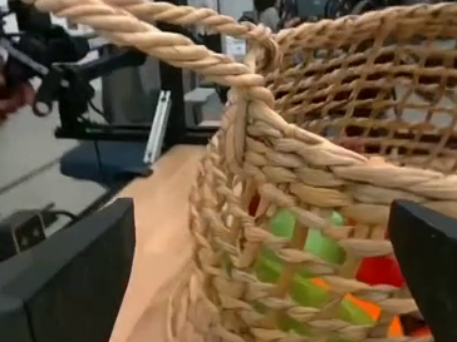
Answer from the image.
how far till the fingertips are even with the basket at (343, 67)
In inches, please. Just the number.
10.5
Check whether the basket lies right of the TCP.
Yes
